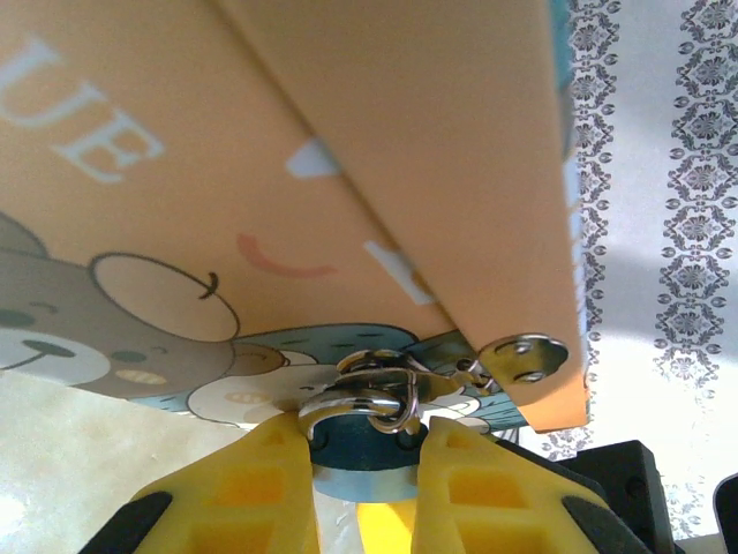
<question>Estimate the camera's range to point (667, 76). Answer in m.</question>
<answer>0.533 metres.</answer>
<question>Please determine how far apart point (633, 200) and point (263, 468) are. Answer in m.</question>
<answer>0.629 metres.</answer>
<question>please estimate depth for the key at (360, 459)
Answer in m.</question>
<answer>0.083 metres.</answer>
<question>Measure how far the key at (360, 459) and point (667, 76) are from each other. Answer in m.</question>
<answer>0.640 metres.</answer>
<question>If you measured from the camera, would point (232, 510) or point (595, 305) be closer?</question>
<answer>Point (232, 510).</answer>
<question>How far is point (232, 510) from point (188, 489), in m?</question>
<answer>0.009 metres.</answer>
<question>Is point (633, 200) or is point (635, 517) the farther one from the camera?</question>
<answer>Point (633, 200).</answer>
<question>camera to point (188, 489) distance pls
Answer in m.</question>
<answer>0.065 metres.</answer>
